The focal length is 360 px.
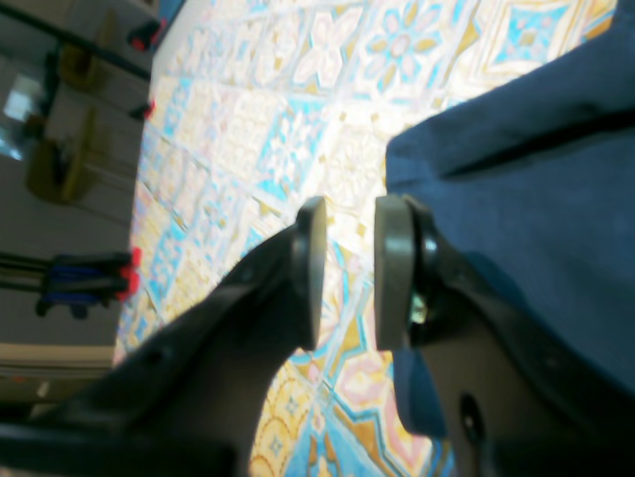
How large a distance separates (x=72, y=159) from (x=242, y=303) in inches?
89.56

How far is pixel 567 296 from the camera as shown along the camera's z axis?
4.95 inches

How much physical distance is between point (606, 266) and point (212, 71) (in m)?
0.511

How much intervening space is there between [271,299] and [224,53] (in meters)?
0.487

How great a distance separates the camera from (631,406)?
4.8cm

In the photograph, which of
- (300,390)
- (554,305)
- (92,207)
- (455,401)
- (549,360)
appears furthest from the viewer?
(92,207)

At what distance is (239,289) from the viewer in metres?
0.081

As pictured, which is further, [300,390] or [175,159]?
[175,159]

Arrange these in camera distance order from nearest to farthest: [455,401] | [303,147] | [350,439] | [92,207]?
[455,401]
[350,439]
[303,147]
[92,207]

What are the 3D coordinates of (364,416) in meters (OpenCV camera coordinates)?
(0.025, 0.093, 0.185)

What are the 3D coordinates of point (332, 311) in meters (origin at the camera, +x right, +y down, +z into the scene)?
(0.010, 0.045, 0.222)

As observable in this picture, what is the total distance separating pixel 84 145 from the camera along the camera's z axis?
6.558 feet

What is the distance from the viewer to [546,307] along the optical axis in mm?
131

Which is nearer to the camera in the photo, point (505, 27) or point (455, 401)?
point (455, 401)

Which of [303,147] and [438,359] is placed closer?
[438,359]

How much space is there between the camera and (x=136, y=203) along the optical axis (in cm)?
62.5

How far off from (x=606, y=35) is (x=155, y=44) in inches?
33.61

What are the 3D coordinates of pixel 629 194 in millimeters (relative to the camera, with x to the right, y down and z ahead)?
(113, -16, 116)

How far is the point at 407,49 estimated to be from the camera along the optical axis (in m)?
0.227

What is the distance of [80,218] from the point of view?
1994 mm

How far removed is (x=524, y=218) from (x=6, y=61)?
2.757m

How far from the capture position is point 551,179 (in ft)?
0.458

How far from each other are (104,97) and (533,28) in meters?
2.365
